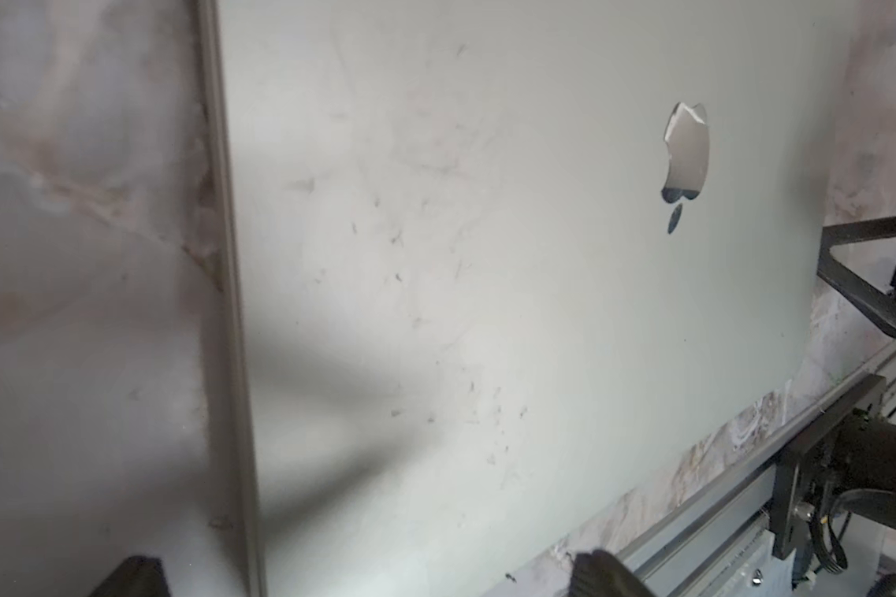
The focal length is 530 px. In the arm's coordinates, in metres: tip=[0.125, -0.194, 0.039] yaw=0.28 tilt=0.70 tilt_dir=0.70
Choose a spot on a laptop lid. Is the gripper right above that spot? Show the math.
Laptop lid: at (484, 157)
Spot straight below the gripper: (311, 521)
Gap right in the image ≈ 0.044 m
Gap up in the image ≈ 0.070 m
Image right, in the arm's axes = (cos(yaw), sin(yaw)) = (cos(0.28), sin(0.28)) = (0.961, 0.276)
Image up, in the arm's axes = (-sin(yaw), cos(yaw)) = (-0.276, 0.961)
Move = gap right × image right + gap up × image up = 0.044 × (0.961, 0.276) + 0.070 × (-0.276, 0.961) = (0.023, 0.079) m
New position = tip + move = (0.125, -0.194) + (0.023, 0.079) = (0.148, -0.115) m
Distance to move = √(0.023² + 0.079²) = 0.082 m
Lined up (within 0.02 m)? 0.082 ≥ 0.02, so no
